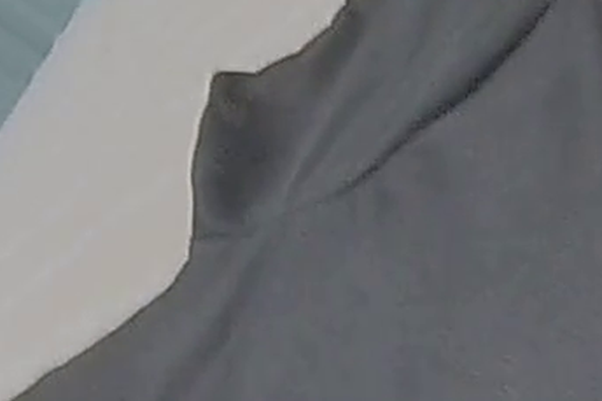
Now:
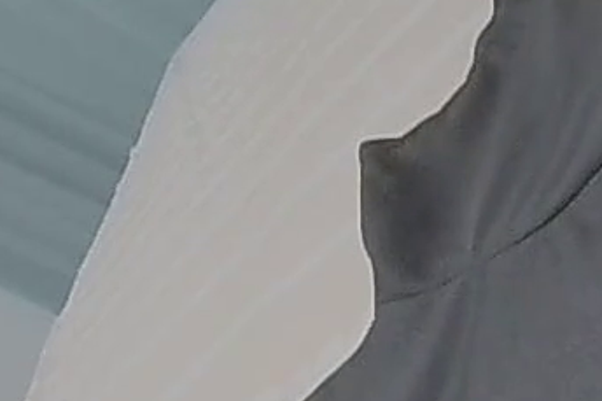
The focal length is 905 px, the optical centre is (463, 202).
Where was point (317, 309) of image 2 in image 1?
[152, 234]
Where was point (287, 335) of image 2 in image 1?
[122, 256]
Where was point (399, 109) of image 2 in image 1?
[268, 43]
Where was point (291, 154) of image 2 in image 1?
[178, 70]
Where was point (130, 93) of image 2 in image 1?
out of view
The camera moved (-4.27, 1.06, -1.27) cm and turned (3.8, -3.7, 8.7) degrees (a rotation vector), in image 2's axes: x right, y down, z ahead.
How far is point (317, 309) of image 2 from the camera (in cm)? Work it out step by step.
Same point in image 1: (152, 234)
Lens distortion: too large to triangulate
Depth ≈ 43.2 cm
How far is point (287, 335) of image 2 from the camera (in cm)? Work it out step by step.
Same point in image 1: (122, 256)
Lens distortion: too large to triangulate
Depth ≈ 44.7 cm
